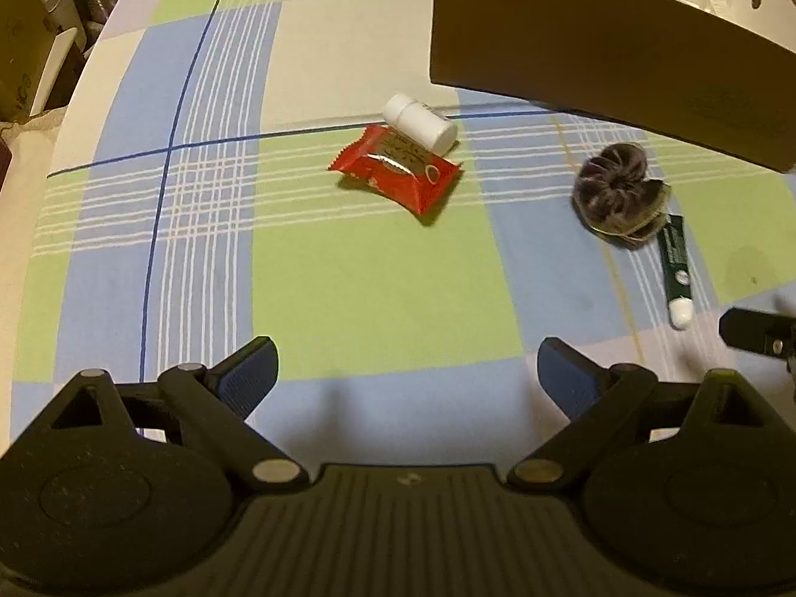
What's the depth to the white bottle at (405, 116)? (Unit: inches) 11.2 inches
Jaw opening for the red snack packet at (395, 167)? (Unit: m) 0.037 metres
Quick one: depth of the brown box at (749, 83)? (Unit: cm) 23.7 centimetres
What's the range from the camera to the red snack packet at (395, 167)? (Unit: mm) 261 millimetres
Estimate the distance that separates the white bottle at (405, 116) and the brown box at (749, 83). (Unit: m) 0.250 metres
